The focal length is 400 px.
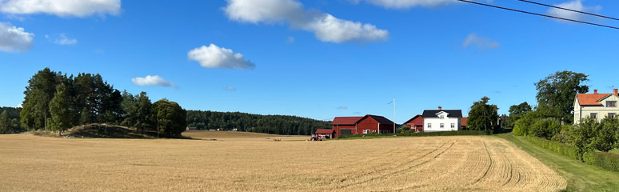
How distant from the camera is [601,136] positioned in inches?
1140

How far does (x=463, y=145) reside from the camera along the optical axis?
53469 millimetres

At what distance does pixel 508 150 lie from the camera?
44.2m

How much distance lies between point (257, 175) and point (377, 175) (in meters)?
6.40

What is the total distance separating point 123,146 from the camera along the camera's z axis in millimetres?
55062

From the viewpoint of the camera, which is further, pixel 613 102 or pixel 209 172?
pixel 613 102

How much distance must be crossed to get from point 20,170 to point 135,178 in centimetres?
849

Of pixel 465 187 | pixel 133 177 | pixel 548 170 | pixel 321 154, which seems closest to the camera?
pixel 465 187

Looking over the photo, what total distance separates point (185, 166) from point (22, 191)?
1099cm

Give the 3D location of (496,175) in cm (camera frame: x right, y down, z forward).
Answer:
(1016, 433, 2167)

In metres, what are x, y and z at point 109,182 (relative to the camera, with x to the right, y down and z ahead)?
(-9.37, 4.04, 18.70)

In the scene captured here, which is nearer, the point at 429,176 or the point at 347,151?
the point at 429,176

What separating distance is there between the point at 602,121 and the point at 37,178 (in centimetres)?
4012

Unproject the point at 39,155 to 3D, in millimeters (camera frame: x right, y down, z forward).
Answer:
(-24359, 5377, 35938)

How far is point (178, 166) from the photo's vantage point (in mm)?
26156

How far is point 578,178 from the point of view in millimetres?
20828

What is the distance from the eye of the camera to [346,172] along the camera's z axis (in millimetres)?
22625

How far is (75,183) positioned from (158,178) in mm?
3665

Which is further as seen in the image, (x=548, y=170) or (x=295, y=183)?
(x=548, y=170)

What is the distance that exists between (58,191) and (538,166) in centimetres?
2753

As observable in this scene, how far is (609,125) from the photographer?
30250 millimetres

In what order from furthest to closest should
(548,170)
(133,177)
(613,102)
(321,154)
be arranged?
1. (613,102)
2. (321,154)
3. (548,170)
4. (133,177)

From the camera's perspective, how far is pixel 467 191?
53.4 feet
